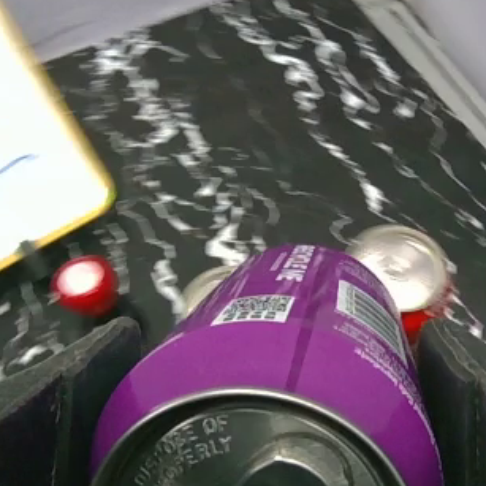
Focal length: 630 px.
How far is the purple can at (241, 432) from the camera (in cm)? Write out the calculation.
Physical span ≈ 5.7 cm
Edge pixels: (95, 432), (432, 432)
Span in the image = 432 − 95 = 337 px
Depth = focal length × physical span ÷ span in the image = 630 × 5.7 ÷ 337 = 10.7 cm
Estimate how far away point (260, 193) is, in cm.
51.2
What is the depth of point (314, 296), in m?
0.132
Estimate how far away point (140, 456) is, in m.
0.099
